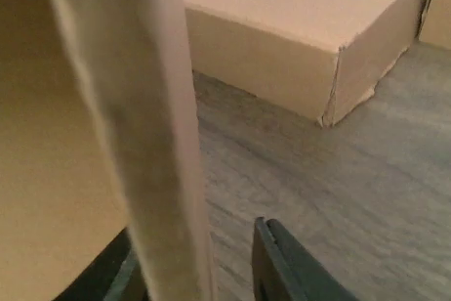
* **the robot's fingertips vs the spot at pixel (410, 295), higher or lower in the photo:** Higher
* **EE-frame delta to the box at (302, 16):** Right by 7.0cm, up by 1.4cm, forward by 19.9cm
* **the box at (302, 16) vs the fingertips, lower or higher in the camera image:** Higher
